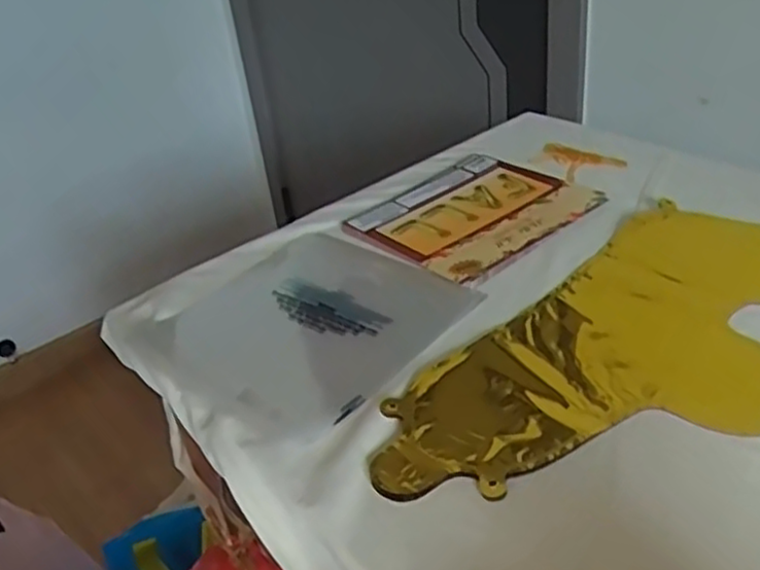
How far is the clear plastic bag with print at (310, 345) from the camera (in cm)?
58.7
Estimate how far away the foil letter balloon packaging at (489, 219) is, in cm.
70.2
